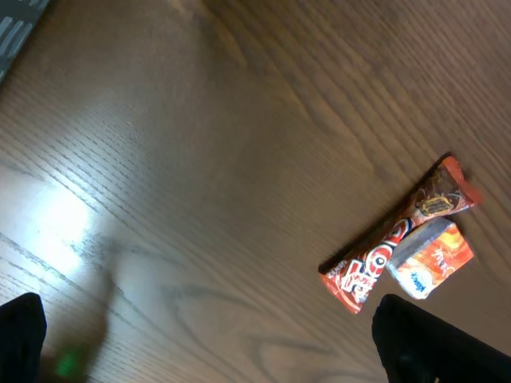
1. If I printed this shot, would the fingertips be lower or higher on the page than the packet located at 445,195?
In the shot, the fingertips appear lower than the packet located at 445,195.
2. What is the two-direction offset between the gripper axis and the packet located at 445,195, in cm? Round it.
You'd move 22 cm right and 7 cm down.
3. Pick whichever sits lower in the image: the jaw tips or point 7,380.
In the image, point 7,380 appears lower than the jaw tips.
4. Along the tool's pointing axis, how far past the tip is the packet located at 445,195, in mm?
Estimated 217 mm.
